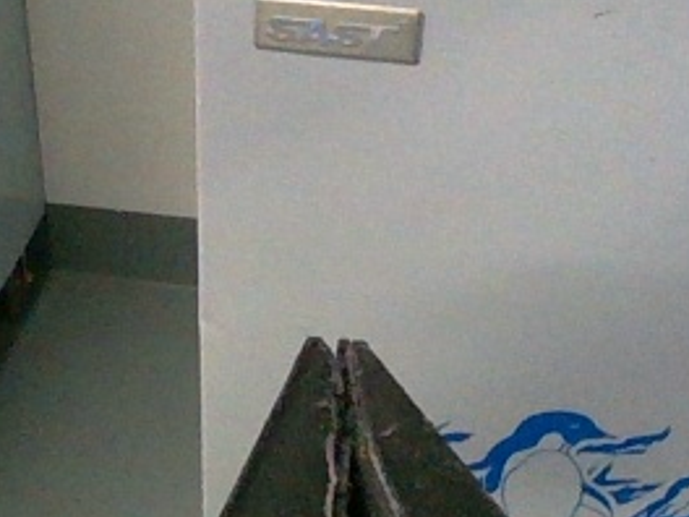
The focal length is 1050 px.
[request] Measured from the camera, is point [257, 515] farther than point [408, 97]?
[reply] no
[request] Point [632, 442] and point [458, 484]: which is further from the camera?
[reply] point [632, 442]
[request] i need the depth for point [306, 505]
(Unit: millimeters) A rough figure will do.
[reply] approx. 77 millimeters
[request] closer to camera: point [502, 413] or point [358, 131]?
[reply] point [358, 131]
